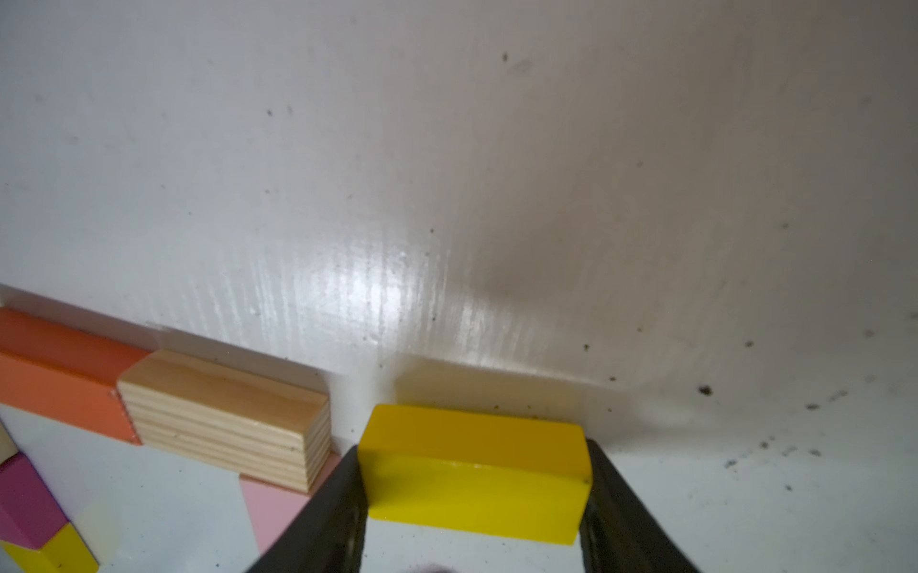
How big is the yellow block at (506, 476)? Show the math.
Real size ≈ 5.8 cm
Edge pixels: (358, 459), (591, 486)
Size in pixels = sqrt((591 - 358)^2 + (486 - 459)^2) = 235 px
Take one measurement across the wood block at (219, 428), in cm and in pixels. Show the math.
Real size ≈ 3.1 cm
Edge pixels: (210, 463), (237, 370)
Size in pixels = sqrt((237 - 210)^2 + (463 - 370)^2) = 97 px
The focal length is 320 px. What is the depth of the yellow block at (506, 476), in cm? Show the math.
Distance = focal length * real size / size in pixels = 320 * 5.8 / 235 = 7.9 cm
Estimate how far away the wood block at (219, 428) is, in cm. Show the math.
Distance = focal length * real size / size in pixels = 320 * 3.1 / 97 = 10.2 cm
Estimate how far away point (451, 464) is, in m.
0.080
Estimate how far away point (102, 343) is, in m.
0.104
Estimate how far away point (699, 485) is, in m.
0.102
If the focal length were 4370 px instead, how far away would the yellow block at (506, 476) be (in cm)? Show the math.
Distance = focal length * real size / size in pixels = 4370 * 5.8 / 235 = 107.9 cm
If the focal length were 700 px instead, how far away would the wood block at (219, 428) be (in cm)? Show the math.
Distance = focal length * real size / size in pixels = 700 * 3.1 / 97 = 22.4 cm
